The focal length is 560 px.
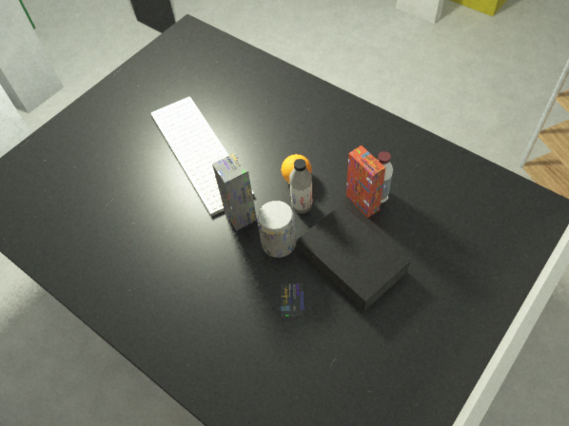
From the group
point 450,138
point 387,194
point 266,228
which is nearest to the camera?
point 266,228

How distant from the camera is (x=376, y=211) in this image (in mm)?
1467

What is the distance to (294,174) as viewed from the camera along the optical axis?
4.489 feet

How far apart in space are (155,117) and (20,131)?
2.645 feet

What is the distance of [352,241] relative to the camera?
136.5cm

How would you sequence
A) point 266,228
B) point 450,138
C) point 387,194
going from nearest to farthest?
point 266,228 < point 387,194 < point 450,138

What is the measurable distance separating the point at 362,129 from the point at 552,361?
1076 millimetres

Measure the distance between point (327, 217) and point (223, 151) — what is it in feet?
1.28

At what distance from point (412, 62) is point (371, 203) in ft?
5.32

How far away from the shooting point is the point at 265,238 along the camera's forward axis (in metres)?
1.34

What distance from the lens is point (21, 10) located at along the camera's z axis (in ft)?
8.01

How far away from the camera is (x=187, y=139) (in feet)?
5.34

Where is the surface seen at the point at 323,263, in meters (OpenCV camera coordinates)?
(0.095, 0.122, 1.338)

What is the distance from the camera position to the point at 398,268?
131.6cm

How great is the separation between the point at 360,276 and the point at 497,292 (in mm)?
332

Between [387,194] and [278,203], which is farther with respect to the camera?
[387,194]

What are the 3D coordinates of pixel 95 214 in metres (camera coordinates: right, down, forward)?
(-0.512, 0.004, 1.518)

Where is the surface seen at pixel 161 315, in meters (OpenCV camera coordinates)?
(-0.296, 0.245, 1.343)

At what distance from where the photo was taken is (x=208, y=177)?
1.55 metres

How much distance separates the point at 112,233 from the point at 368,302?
0.69 metres

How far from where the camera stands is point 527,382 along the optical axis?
189.2 cm
